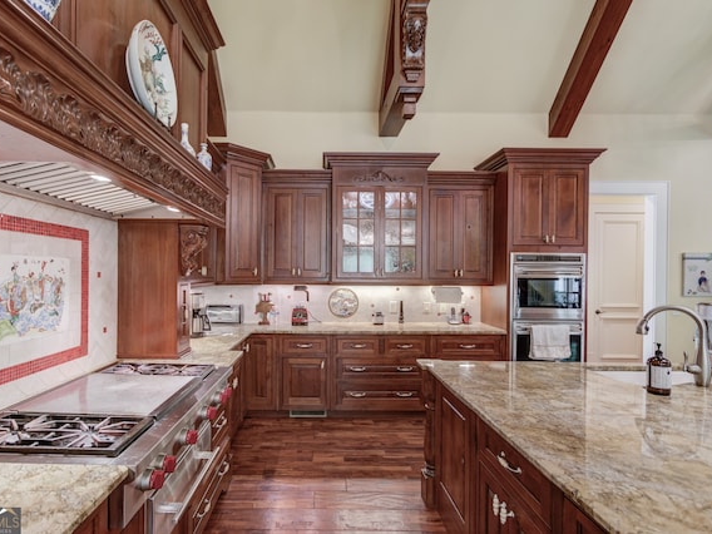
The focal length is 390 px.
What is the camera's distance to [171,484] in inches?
59.5

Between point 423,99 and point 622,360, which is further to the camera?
point 622,360

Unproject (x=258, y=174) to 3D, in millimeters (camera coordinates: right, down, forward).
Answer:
(-1021, -964, 4012)

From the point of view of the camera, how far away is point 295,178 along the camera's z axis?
410 cm

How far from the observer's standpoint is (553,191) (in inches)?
158

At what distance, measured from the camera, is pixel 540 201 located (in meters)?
4.01

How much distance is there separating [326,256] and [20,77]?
3.39 m

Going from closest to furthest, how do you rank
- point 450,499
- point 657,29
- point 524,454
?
point 524,454 → point 450,499 → point 657,29

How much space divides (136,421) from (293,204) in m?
2.96

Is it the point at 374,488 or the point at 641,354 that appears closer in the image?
the point at 374,488

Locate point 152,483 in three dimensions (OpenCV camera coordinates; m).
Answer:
(-0.66, 0.70, 1.22)

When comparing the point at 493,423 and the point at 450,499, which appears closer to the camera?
the point at 493,423

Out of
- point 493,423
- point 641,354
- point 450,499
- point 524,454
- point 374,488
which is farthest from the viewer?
point 641,354

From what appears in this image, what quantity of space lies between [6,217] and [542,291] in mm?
4103

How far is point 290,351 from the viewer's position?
385cm

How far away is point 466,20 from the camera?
380 cm

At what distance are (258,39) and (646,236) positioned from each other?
4999 mm

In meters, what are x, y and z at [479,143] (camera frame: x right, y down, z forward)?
(1.46, -1.47, 4.65)

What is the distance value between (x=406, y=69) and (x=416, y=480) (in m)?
3.19

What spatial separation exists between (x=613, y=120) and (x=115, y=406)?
5604mm

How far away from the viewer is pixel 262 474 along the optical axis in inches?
110

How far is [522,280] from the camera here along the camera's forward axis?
12.9 ft

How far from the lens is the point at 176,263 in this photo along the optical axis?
2.49 meters
